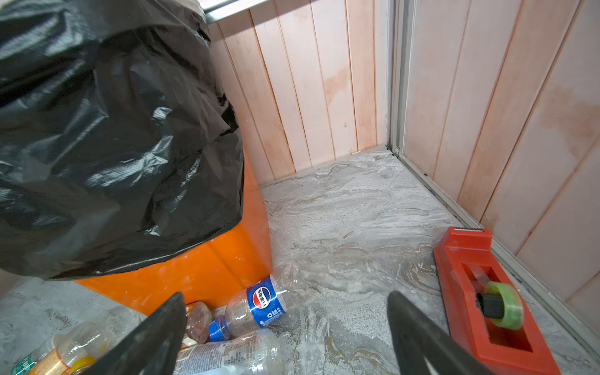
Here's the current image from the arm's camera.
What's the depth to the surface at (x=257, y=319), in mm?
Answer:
295 mm.
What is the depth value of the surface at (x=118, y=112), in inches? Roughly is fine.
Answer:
6 in.
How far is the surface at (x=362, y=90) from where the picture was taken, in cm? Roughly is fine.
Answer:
52 cm.
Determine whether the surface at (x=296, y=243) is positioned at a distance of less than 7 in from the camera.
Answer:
No.
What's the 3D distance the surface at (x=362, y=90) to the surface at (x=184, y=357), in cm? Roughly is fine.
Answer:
59 cm.
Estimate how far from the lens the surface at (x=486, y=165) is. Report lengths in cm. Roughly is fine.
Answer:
35 cm.
